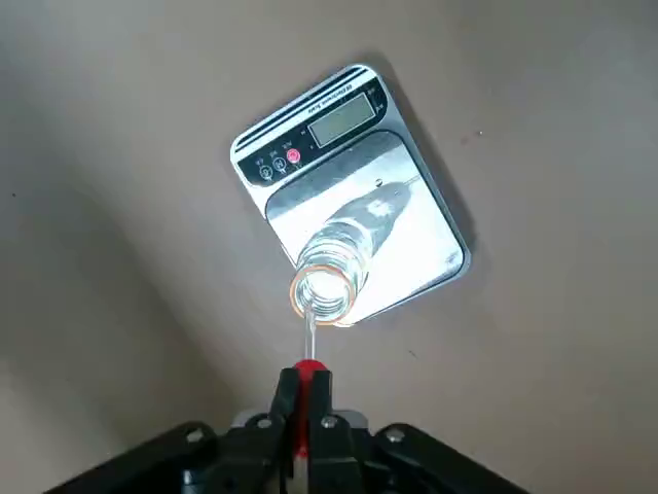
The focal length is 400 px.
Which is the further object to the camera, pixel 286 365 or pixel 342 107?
pixel 286 365

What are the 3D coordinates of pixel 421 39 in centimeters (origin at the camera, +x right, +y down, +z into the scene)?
(7.4, -17.1, 32.3)

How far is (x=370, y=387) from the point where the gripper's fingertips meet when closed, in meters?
0.293

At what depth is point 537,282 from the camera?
0.370 m

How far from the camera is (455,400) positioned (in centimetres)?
41.9

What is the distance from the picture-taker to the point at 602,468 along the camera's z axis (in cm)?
42.0

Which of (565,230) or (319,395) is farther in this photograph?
(565,230)

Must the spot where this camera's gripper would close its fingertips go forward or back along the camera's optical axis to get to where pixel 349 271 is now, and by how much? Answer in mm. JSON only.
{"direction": "forward", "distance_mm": 108}

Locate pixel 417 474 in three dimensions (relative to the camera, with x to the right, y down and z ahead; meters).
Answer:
(0.020, 0.051, 0.089)

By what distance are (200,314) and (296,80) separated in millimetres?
257

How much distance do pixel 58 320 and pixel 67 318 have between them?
0.013 metres

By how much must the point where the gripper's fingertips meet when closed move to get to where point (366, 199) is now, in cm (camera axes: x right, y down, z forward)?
(3.9, -9.6, 17.9)

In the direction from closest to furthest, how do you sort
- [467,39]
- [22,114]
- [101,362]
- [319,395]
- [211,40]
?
[319,395] → [467,39] → [211,40] → [22,114] → [101,362]

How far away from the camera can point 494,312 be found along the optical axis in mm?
385

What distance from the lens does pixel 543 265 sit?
36.5cm

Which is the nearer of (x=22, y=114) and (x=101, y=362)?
(x=22, y=114)

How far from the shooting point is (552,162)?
33.7 cm

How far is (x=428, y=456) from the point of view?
93 mm

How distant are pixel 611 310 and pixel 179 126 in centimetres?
43.8

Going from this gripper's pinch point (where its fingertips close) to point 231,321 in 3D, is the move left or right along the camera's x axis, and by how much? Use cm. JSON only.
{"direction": "left", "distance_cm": 9.7}

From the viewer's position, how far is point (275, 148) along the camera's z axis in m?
0.348

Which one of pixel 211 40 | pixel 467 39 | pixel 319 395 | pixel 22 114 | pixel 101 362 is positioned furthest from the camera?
pixel 101 362

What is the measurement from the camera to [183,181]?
38.5cm

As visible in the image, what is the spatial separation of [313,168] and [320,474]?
0.953ft

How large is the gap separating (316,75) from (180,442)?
0.313m

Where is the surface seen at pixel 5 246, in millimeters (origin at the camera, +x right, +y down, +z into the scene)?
(-357, -3, 435)

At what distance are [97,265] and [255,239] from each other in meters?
0.183
